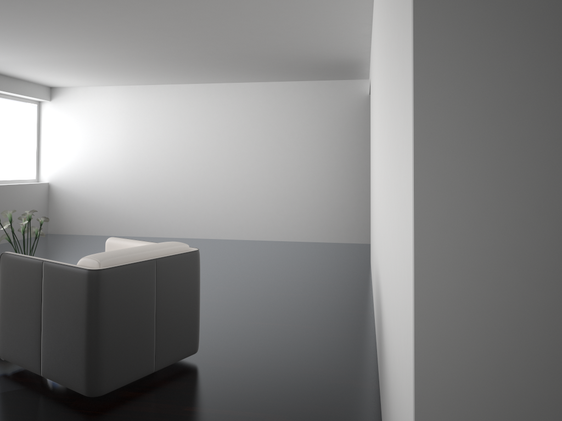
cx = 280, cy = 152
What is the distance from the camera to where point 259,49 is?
553 cm

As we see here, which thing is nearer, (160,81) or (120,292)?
(120,292)

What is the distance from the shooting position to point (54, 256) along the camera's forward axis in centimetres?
619

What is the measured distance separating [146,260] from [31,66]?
16.5 ft

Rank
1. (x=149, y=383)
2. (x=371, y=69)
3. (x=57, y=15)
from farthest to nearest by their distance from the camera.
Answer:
(x=371, y=69) > (x=57, y=15) > (x=149, y=383)

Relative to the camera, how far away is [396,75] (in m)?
1.22

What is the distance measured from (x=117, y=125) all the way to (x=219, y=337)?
18.3 feet

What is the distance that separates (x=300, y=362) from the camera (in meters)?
2.87

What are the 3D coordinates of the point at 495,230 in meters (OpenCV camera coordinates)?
(0.35, 0.13, 0.80)

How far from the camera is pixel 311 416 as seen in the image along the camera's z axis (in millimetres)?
2247

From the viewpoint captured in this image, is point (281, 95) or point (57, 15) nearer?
point (57, 15)

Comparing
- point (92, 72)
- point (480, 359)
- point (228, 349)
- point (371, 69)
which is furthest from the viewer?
point (92, 72)

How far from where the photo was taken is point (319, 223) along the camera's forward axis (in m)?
7.44

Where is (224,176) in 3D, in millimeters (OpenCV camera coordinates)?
(-898, 378, 7712)

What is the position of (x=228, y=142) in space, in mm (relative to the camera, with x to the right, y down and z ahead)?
(-837, -156, 7719)

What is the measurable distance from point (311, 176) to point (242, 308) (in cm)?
374

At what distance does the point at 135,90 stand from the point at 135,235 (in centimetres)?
239

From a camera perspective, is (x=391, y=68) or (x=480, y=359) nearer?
(x=480, y=359)

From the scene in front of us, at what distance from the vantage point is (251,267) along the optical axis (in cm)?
557

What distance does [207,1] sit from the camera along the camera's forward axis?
3918 mm

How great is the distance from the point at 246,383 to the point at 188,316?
51 cm

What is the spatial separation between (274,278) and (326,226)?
2541 millimetres

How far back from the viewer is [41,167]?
27.1ft
